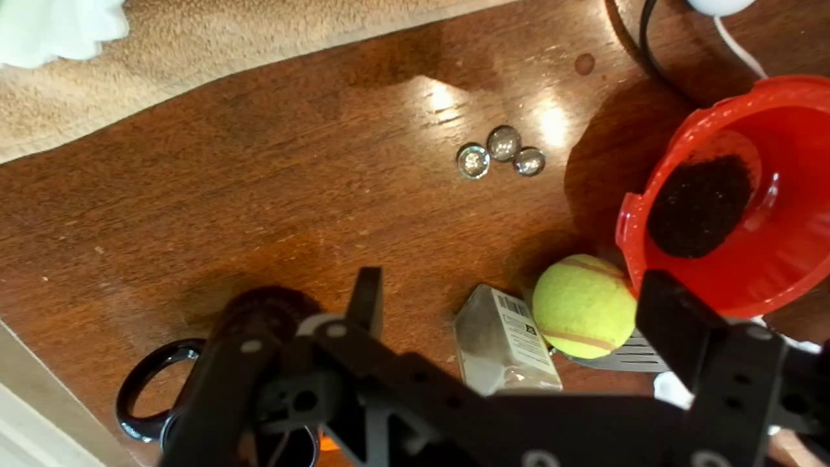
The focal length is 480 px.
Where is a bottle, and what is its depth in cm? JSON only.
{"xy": [509, 346], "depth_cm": 27.4}
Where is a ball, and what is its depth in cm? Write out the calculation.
Position in the image: (583, 303)
Edges: (561, 259), (606, 355)
Span in the image = sqrt((606 - 561)**2 + (355 - 259)**2) = 106 px
Actual span ~ 6.2 cm
Distance from the camera = focal length * actual span / span in the image = 480 * 6.2 / 106 = 28.1 cm
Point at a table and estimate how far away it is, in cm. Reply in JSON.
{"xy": [356, 214], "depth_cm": 29.8}
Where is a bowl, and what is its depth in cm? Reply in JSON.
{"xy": [801, 214], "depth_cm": 28.5}
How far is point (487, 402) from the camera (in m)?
0.084
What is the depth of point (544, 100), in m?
0.273
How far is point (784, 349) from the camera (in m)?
0.110
